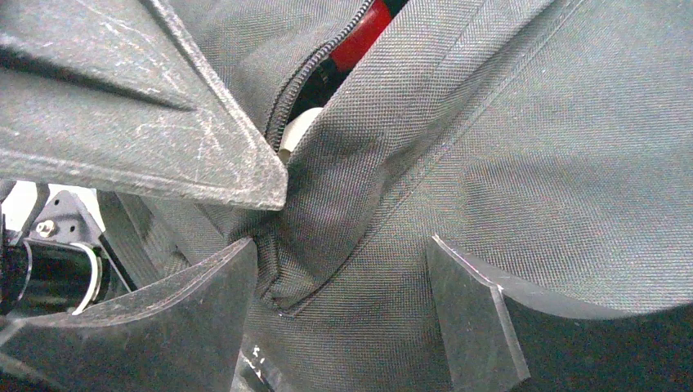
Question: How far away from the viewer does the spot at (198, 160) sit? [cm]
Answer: 9.2

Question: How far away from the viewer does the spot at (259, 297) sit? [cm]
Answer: 16.1

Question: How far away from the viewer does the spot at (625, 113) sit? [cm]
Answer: 14.6

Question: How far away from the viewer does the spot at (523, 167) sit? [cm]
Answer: 14.7

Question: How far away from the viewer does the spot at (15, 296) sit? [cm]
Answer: 23.4

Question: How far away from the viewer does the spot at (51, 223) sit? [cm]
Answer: 32.8

